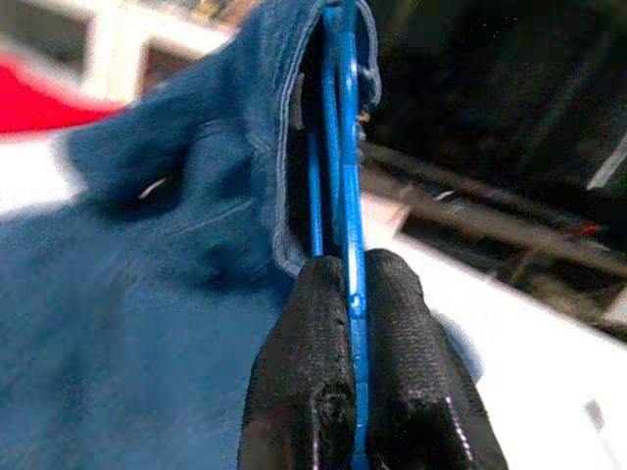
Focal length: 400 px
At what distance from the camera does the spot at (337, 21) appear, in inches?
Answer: approx. 4.5 inches
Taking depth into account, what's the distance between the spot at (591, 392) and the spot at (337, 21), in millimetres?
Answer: approx. 498 millimetres
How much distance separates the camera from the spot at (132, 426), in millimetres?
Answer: approx. 171 millimetres
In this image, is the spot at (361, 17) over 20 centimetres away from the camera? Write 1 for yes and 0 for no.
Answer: 0
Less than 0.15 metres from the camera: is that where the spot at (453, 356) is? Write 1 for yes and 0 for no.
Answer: 1
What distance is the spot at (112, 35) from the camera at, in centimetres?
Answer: approx. 94.5 centimetres
